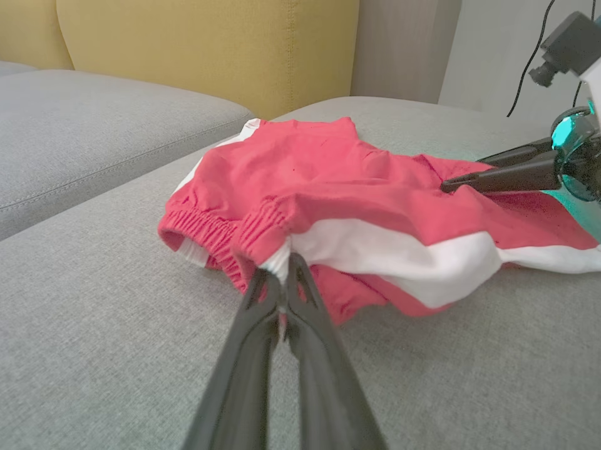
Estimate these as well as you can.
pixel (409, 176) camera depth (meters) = 0.283
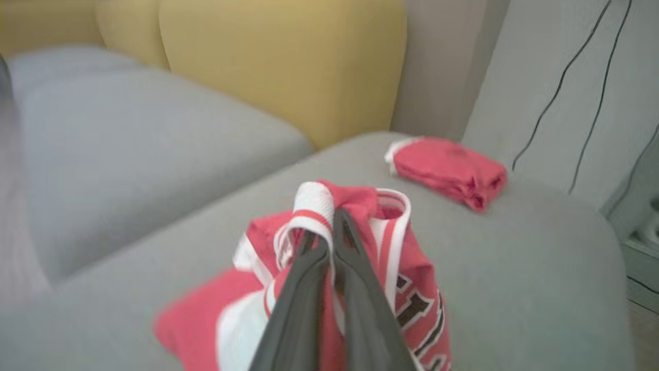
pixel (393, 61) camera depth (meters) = 0.717
